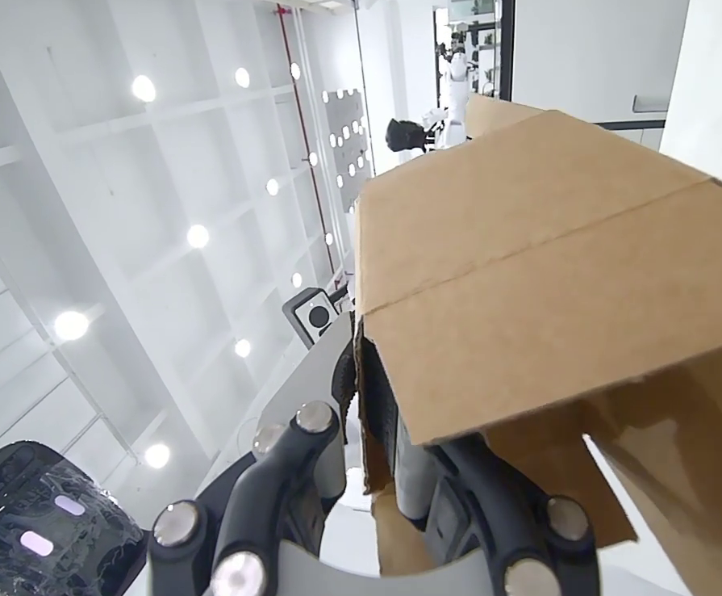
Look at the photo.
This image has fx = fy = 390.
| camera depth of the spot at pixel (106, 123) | 4.64 m |
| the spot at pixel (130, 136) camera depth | 4.89 m |
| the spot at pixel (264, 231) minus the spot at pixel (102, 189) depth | 2.00 m |
